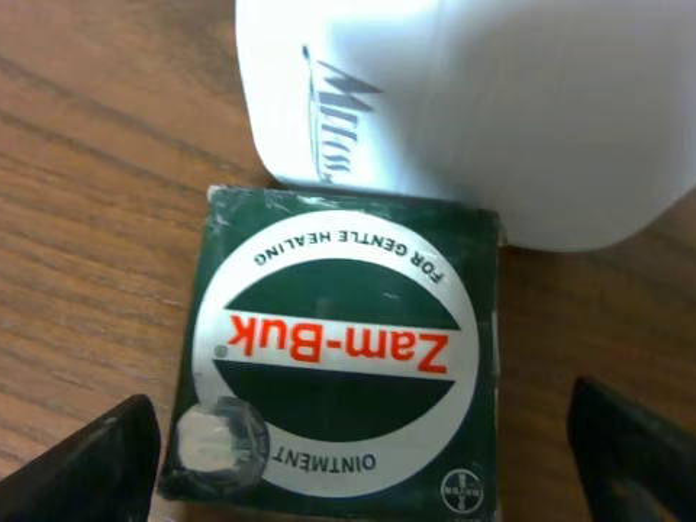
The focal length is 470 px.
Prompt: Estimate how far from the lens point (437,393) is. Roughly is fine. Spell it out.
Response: eighty-eight millimetres

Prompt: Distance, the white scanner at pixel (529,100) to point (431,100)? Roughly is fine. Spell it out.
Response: sixteen millimetres

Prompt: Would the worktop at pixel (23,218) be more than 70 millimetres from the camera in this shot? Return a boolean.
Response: true

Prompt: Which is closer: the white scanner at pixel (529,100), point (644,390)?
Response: the white scanner at pixel (529,100)

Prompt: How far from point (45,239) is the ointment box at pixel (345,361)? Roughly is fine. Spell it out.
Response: eighty-seven millimetres

